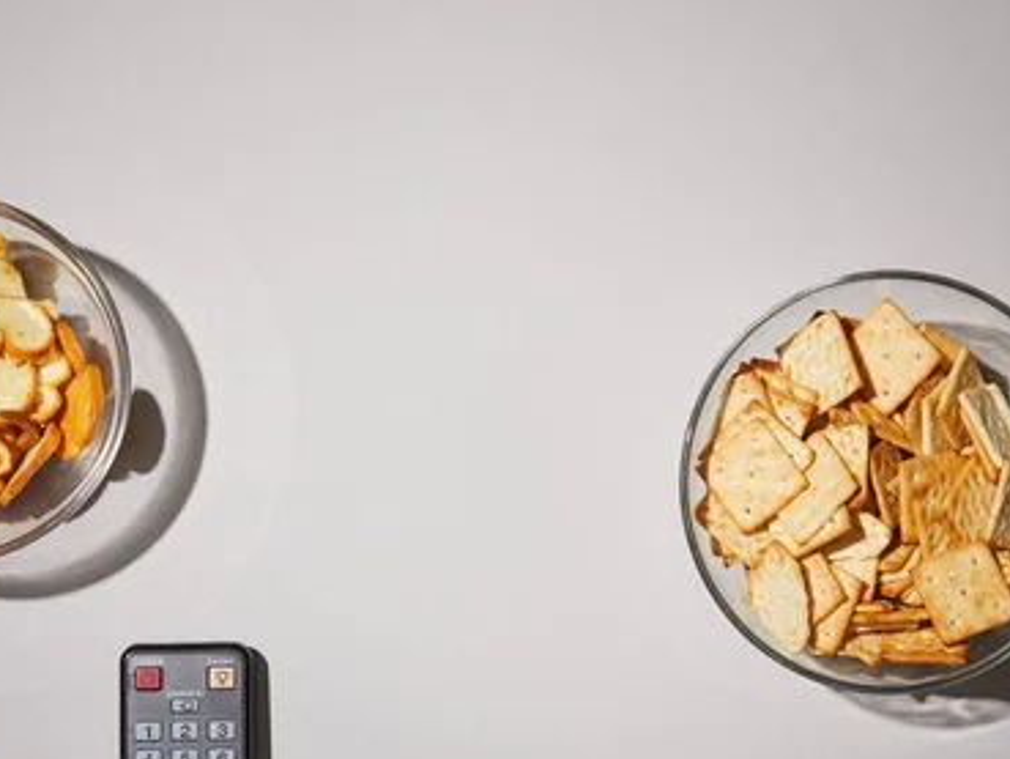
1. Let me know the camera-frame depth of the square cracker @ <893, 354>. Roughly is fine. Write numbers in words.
six hundred sixty-four millimetres
